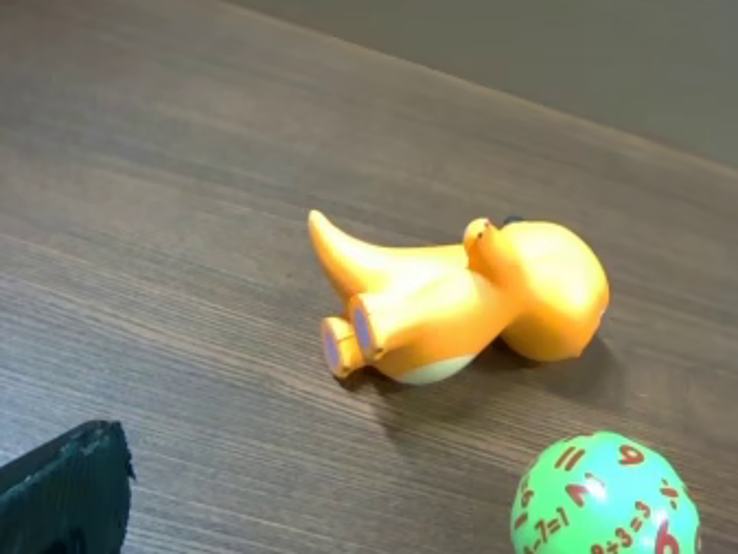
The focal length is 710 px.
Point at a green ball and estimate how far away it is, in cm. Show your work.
Location: (607, 541)
Edges: (511, 514), (697, 514)
Size in pixels = 697 - 511 = 186 px
Actual size ≈ 6.3 cm
Distance from the camera = focal length · actual size / size in pixels = 710 · 6.3 / 186 = 24.0 cm
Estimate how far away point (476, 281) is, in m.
0.305
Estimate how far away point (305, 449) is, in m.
0.284
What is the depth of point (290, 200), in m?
0.417
